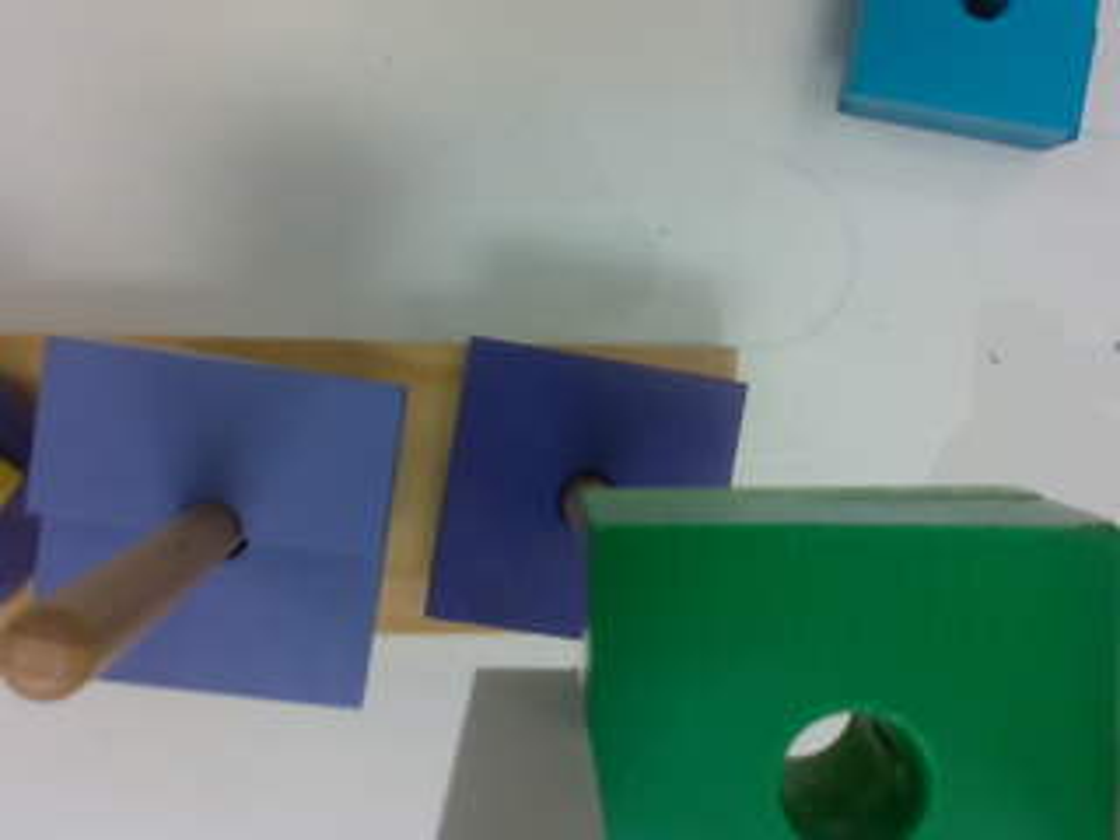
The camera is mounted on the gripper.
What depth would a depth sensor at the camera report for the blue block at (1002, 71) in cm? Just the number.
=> 30.9
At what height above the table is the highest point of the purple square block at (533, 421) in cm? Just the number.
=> 3.7
